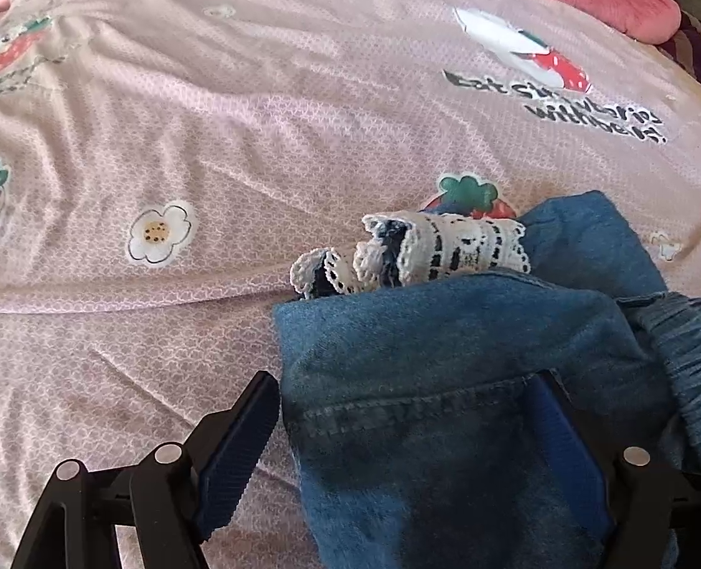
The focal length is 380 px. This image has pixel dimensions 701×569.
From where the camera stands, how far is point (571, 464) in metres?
0.071

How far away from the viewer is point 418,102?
22.8cm

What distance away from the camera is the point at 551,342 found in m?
0.102

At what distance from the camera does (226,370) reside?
13.1 centimetres

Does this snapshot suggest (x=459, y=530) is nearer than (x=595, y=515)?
No

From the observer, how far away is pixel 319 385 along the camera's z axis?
0.328 ft

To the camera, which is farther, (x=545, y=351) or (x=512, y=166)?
(x=512, y=166)

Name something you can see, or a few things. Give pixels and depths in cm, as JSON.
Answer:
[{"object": "pale pink bedsheet", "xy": [213, 146], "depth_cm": 18.5}]

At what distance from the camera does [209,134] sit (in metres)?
0.189

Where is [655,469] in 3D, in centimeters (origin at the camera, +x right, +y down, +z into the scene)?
(6.3, 4.0, 5.5)

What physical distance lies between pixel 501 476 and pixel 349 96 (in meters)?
0.219

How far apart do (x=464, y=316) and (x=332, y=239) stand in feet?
0.268

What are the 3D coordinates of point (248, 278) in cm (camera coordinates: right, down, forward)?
(-4.1, -0.2, 15.1)

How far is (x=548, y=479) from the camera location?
0.088 meters

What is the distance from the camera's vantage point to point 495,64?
0.914 ft

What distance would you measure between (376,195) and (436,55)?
174 mm

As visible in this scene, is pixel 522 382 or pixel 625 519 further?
pixel 522 382
